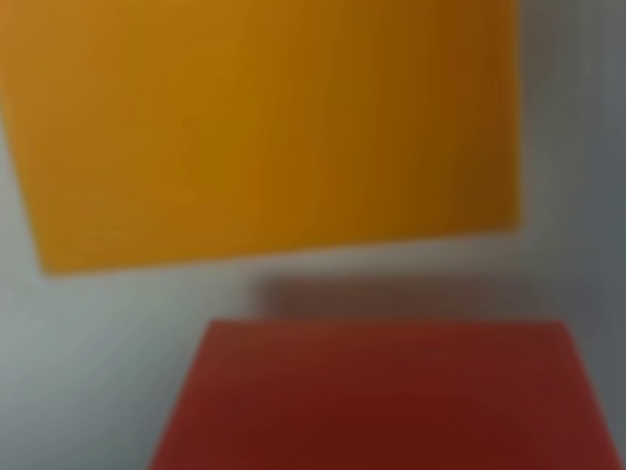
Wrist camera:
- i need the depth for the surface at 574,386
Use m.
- 0.107 meters
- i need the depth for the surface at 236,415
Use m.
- 0.102 meters
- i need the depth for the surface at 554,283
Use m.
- 0.134 meters
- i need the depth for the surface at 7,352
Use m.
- 0.135 meters
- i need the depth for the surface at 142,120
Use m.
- 0.084 meters
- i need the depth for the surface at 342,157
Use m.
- 0.085 meters
